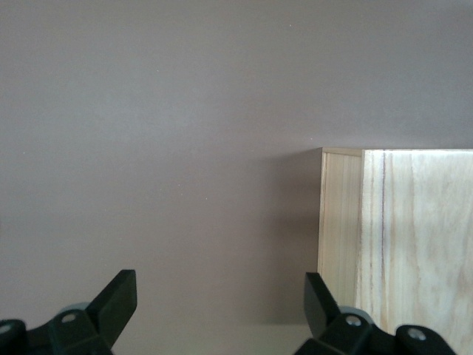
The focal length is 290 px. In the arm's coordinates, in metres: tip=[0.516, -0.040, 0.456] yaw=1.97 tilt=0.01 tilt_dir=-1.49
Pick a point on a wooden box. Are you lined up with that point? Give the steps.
Wooden box: pixel (396, 220)
Going straight down, the gripper lands at: (235, 191)
Offset right in the picture ≈ 0.238 m
Offset up in the picture ≈ -0.021 m
Picture right, in the arm's axes = (cos(yaw), sin(yaw)) = (cos(1.97), sin(1.97)) = (-0.389, 0.921)
Picture up, in the arm's axes = (-sin(yaw), cos(yaw)) = (-0.921, -0.389)
Move = offset right * picture right + offset up * picture up = 0.238 * (-0.389, 0.921) + (-0.021) * (-0.921, -0.389) = (-0.073, 0.227) m
New position = tip + move = (0.516, -0.040) + (-0.073, 0.227) = (0.443, 0.187) m
Distance to move = sqrt((-0.073)^2 + 0.227^2) = 0.238 m
Lined up (within 0.02 m)? 0.238 >= 0.02, so no
